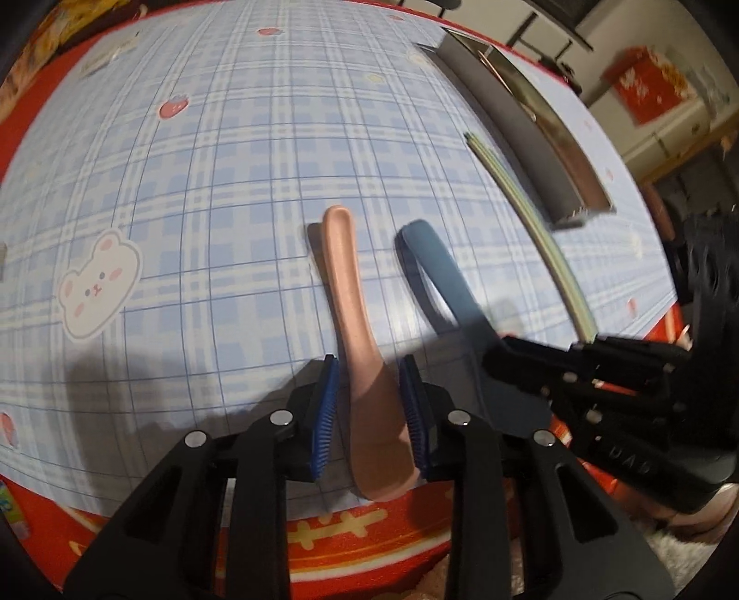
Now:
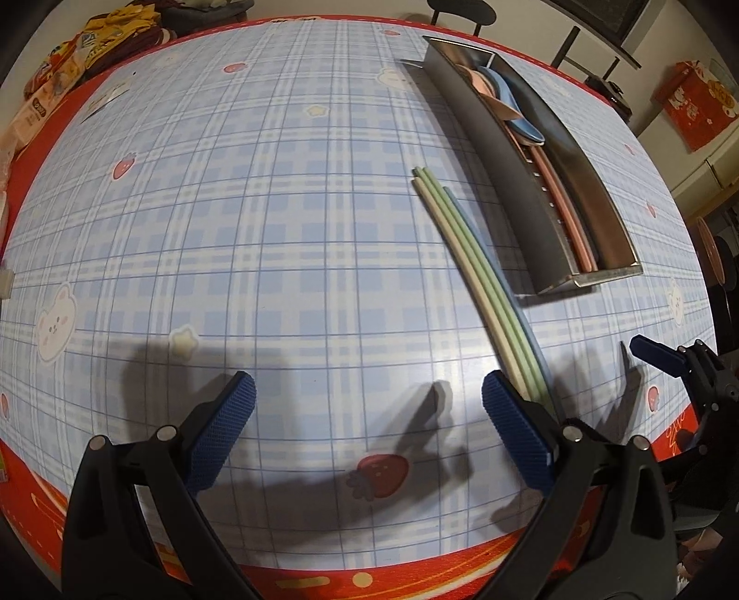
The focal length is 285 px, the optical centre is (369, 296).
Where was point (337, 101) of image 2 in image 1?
[388, 73]
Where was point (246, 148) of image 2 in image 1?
[328, 99]
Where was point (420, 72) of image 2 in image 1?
[434, 56]
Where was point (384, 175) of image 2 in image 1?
[447, 135]
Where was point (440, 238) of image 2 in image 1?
[495, 183]
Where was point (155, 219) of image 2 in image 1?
[249, 151]
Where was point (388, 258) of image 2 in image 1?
[471, 194]
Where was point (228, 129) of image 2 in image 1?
[299, 81]
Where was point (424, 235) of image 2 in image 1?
[486, 180]
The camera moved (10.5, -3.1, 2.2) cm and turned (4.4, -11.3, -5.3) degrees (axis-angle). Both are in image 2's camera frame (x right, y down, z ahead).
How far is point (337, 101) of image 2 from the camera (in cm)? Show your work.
In image 1: (388, 73)
Lens distortion: too large to triangulate
Estimated depth ≈ 19.3 cm
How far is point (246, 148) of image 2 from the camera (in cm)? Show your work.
In image 1: (328, 99)
Lens distortion: too large to triangulate
Estimated depth ≈ 16.6 cm
